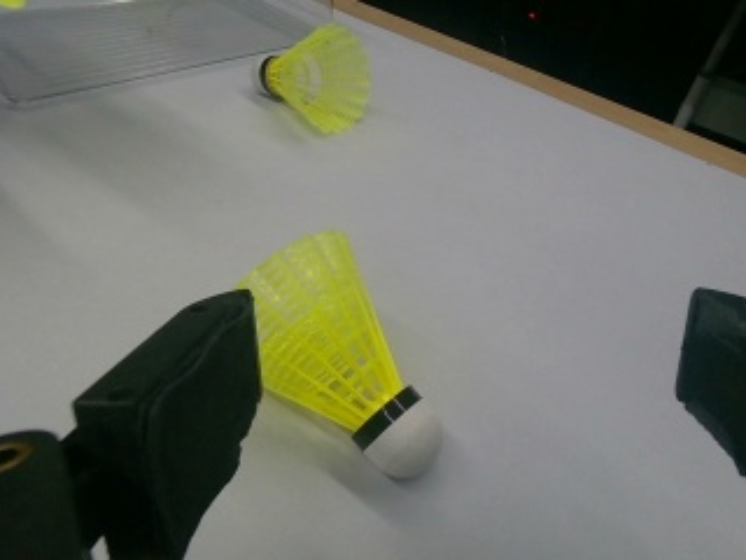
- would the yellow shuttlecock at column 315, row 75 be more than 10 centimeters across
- Nope.
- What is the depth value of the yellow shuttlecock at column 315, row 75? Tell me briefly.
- The distance between the lens and the yellow shuttlecock at column 315, row 75 is 33.4 centimeters.
